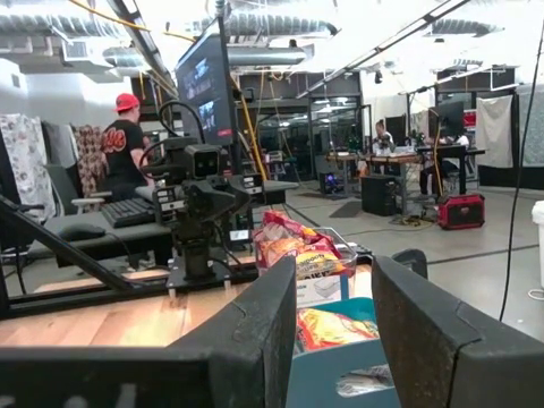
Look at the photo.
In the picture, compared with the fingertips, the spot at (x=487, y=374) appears lower.
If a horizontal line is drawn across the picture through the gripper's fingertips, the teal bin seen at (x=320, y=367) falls below it.
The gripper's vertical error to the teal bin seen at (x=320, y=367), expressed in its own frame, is 152 millimeters down.
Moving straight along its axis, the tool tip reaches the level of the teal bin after 117 millimeters.
